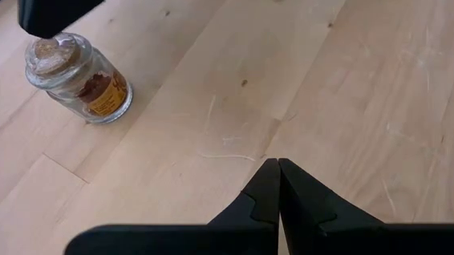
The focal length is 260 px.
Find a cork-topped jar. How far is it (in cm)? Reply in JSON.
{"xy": [68, 70], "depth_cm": 14.4}
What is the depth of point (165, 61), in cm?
20.4
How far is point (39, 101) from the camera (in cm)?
20.0
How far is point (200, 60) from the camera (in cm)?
20.1
